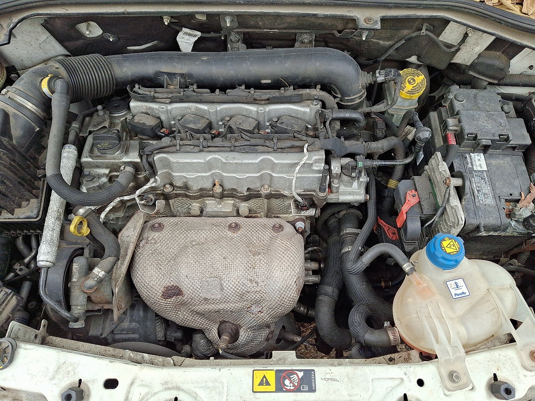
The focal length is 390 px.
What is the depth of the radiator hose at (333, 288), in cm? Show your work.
Edges: (331, 216), (346, 349)
Physical size ≈ 28.4 cm
Size in the image = √((346 - 331)² + (349 - 216)²) = 134 px
Distance = focal length · physical size / size in the image = 390 · 28.4 / 134 = 82.7 cm
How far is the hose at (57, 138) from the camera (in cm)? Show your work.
Edges: (54, 81), (132, 180)
Physical size ≈ 25.5 cm
Size in the image = √((132 - 54)² + (180 - 81)²) = 126 px
Distance = focal length · physical size / size in the image = 390 · 25.5 / 126 = 78.9 cm
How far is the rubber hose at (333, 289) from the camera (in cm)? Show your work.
Edges: (330, 216), (345, 349)
Physical size ≈ 28.4 cm
Size in the image = √((345 - 330)² + (349 - 216)²) = 134 px
Distance = focal length · physical size / size in the image = 390 · 28.4 / 134 = 82.7 cm
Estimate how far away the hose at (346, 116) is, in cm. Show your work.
Edges: (331, 110), (365, 123)
Physical size ≈ 7.8 cm
Size in the image = √((365 - 331)² + (123 - 110)²) = 36 px
Distance = focal length · physical size / size in the image = 390 · 7.8 / 36 = 84.5 cm
